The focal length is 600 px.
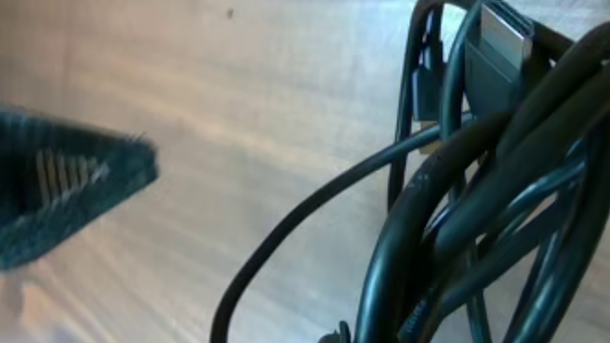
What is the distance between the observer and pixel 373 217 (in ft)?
1.034

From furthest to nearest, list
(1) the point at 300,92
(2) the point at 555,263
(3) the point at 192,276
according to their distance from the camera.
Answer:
(3) the point at 192,276, (1) the point at 300,92, (2) the point at 555,263

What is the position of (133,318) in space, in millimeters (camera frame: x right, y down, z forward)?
(-136, 118, 502)

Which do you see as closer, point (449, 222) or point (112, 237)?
point (449, 222)

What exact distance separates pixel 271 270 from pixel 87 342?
27.0 cm

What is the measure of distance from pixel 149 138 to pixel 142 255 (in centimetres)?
9.3

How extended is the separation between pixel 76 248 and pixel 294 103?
0.318 metres

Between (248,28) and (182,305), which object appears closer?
(248,28)

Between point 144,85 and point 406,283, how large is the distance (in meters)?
0.427

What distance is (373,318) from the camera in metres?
0.087

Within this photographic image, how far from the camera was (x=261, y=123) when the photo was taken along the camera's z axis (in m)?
0.380

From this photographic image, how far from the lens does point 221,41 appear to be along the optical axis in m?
0.409

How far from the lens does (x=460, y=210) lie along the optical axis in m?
0.090

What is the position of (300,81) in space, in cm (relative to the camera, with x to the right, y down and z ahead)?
(-0.2, -5.3, 35.4)

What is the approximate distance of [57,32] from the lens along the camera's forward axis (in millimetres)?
600

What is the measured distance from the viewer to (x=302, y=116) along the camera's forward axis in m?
0.353

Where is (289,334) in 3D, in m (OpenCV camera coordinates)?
(-0.008, 0.098, 0.366)

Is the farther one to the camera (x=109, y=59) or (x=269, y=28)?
(x=109, y=59)

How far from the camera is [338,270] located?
13.15 inches

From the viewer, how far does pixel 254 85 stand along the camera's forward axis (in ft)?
1.264

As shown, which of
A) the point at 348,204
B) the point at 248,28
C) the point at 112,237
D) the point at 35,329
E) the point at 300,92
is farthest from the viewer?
the point at 35,329

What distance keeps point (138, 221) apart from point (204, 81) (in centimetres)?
13.7

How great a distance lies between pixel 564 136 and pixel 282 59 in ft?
0.948
